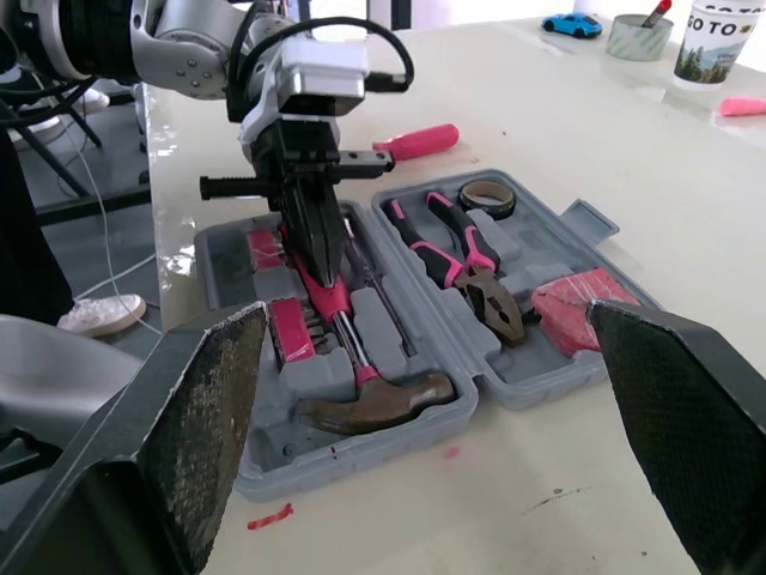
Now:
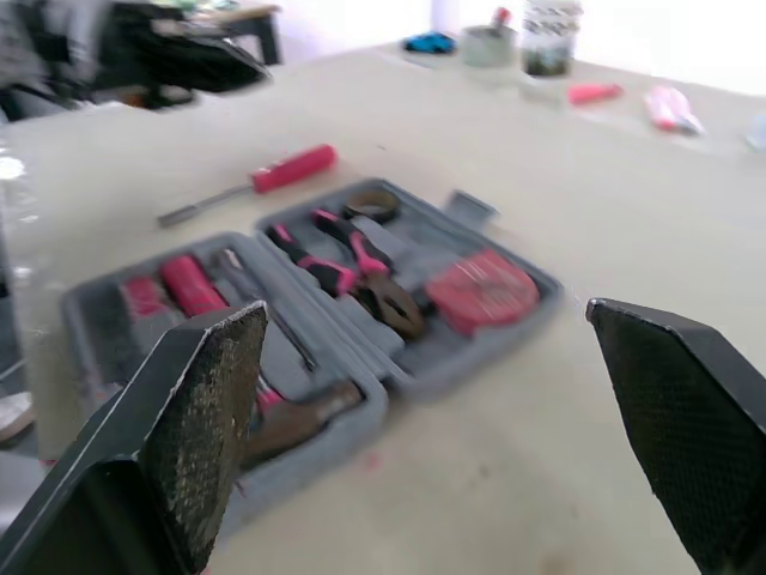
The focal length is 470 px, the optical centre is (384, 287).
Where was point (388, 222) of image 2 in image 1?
[503, 219]
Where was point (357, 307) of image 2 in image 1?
[460, 301]
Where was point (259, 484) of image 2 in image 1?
[350, 452]
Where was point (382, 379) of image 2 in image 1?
[475, 378]
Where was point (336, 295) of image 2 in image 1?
[443, 285]
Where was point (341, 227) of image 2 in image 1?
[455, 214]
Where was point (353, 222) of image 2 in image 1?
[469, 213]
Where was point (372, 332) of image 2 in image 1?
[472, 329]
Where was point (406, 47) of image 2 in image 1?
[544, 25]
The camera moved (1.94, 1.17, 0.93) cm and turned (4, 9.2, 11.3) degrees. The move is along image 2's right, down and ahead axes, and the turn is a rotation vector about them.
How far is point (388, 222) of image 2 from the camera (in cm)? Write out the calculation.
In image 1: (503, 219)
Lens distortion: small
Corrected for the turn = (503, 219) rotated by (-4, -9.2, -11.3) degrees = (413, 239)
Parallax in x = 413 - 388 = 25 px
Pixels from centre = 413 - 384 = 29 px
Depth = (focal length * move right - pixels from centre * move ahead) / parallax = (470 * 1.94 - 29 * 0.93) / 25 = (911.8 - 26.97) / 25 = 884.83 / 25 = 35.4 cm
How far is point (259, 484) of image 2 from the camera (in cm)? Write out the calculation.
In image 1: (350, 452)
Lens distortion: small
Corrected for the turn = (350, 452) rotated by (-4, -9.2, -11.3) degrees = (309, 505)
Parallax in x = 309 - 259 = 50 px
Pixels from centre = 309 - 384 = -75 px
Depth = (focal length * move right - pixels from centre * move ahead) / parallax = (470 * 1.94 - (-75) * 0.93) / 50 = (911.8 - (-69.75)) / 50 = 981.55 / 50 = 19.6 cm
